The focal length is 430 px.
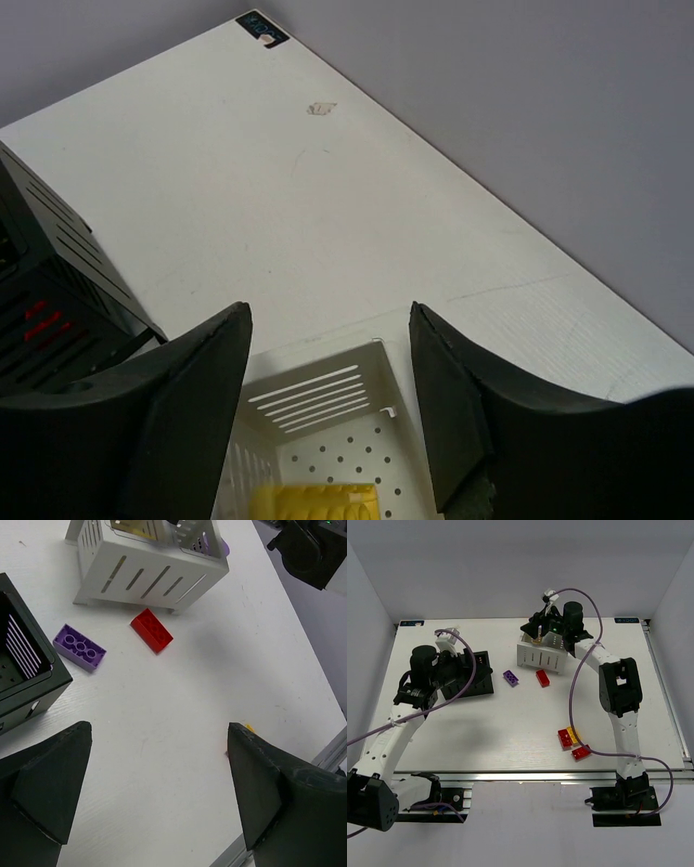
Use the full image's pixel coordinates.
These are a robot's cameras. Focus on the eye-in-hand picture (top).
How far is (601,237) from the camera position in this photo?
0.952 ft

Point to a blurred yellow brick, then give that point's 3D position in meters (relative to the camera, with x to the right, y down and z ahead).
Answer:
(315, 506), at (-0.018, 0.135, 0.238)

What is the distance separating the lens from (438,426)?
10.7 centimetres

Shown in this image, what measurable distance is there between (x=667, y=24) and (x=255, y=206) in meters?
0.318

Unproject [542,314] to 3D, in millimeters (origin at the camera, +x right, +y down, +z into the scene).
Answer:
(141, 35, 304)

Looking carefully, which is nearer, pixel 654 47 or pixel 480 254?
pixel 654 47

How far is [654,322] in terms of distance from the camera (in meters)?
0.289

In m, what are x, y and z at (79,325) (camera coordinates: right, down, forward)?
(-0.174, 0.038, 0.273)

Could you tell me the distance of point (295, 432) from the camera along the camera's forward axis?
0.847ft

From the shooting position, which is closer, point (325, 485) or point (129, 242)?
point (325, 485)

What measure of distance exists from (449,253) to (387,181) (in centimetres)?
9.6

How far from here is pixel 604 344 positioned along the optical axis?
287 mm

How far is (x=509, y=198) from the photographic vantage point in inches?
13.91

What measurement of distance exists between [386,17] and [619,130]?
226mm

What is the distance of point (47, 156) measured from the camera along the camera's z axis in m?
0.493

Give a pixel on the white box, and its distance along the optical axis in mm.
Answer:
(325, 401), 212 mm

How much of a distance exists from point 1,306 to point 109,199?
236 mm

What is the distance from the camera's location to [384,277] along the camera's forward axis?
13.38 inches

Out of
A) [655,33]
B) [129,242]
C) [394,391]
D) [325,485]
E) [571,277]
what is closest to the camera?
[394,391]
